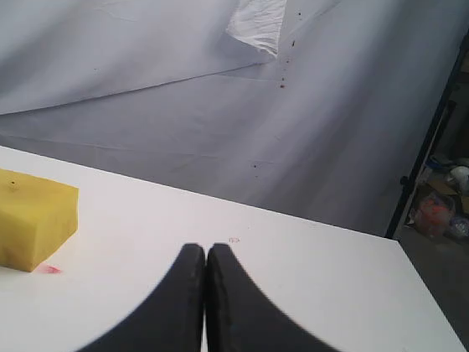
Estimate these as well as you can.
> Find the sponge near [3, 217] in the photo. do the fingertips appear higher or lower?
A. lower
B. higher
A
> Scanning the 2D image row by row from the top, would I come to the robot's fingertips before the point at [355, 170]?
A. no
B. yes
A
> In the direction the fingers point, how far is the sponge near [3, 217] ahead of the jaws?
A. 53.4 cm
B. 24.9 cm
B
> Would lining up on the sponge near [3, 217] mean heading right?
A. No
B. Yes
A
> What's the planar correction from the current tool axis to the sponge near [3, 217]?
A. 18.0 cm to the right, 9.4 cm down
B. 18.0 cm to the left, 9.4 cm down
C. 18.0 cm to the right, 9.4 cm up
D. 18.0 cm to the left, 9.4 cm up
B
